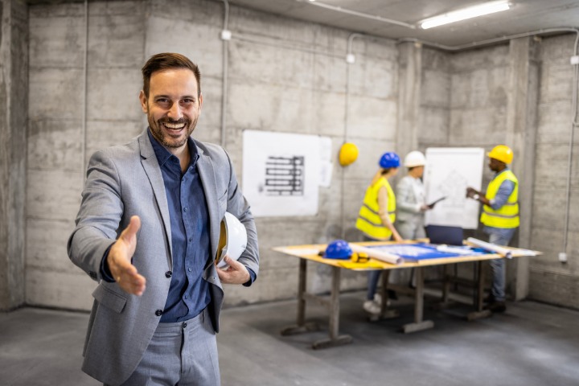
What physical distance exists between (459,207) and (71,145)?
495 cm

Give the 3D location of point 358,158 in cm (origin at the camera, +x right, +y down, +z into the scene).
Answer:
(95, -47, 683)

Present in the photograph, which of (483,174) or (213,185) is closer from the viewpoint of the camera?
(213,185)

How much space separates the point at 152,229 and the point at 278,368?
118 inches

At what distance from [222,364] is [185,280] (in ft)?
9.22

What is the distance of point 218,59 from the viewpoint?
559 centimetres

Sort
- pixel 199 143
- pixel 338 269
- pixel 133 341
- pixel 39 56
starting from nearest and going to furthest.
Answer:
pixel 133 341 < pixel 199 143 < pixel 338 269 < pixel 39 56

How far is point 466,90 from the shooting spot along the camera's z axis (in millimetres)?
7535

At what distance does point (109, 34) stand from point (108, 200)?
14.7ft

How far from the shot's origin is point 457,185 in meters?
6.82

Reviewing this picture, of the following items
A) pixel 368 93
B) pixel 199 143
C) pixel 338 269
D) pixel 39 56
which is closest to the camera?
pixel 199 143

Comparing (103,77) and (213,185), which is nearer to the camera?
(213,185)

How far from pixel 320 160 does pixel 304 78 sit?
106cm

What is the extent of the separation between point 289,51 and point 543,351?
14.0ft

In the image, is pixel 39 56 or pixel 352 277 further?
pixel 352 277

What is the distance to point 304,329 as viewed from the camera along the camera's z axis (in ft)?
16.3

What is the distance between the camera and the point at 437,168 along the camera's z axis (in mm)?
7039

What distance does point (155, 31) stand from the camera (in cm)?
516

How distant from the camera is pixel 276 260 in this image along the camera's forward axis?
20.1 ft

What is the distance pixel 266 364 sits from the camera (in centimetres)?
412

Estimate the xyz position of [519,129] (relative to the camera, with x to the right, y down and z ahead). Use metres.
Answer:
(3.02, -0.83, 6.50)

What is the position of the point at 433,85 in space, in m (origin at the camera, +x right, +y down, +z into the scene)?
(2.18, -1.63, 7.54)

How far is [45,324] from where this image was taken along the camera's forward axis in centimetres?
495
